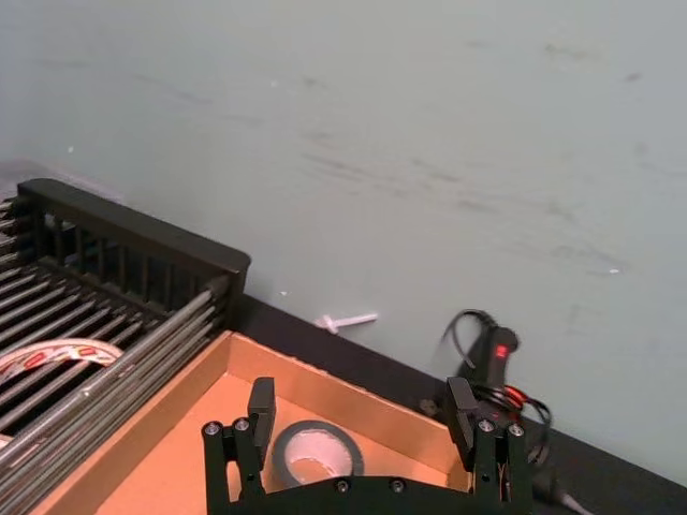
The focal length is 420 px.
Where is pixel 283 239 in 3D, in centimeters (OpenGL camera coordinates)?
(-6.1, 2.4, -41.5)

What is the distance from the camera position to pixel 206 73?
381 millimetres

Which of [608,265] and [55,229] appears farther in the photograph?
[55,229]

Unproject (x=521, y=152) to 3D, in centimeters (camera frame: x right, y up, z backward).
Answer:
(13.1, 8.3, -31.4)

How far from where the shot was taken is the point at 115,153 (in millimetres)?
453

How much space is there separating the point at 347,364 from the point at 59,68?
16.83 inches

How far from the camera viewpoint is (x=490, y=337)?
1.153ft

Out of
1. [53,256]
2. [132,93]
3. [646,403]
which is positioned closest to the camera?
[646,403]

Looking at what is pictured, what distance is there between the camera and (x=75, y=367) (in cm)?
29.4

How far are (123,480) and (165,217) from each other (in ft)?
0.938

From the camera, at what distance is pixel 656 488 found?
1.127ft

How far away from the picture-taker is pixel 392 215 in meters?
0.367

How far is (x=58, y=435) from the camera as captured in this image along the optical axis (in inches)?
7.80

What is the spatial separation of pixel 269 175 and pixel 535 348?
11.17 inches

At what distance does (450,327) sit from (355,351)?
9.3 cm

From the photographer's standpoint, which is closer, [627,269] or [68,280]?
[627,269]

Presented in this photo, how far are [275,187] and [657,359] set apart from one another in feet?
1.162

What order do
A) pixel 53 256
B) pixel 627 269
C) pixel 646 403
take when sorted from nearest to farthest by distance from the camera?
pixel 627 269, pixel 646 403, pixel 53 256

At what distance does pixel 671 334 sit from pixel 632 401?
69mm

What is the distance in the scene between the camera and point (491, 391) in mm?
318

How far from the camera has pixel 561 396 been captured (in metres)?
0.372

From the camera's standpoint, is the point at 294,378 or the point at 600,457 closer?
the point at 294,378

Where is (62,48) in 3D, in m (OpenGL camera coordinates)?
(-0.291, 0.221, -0.430)
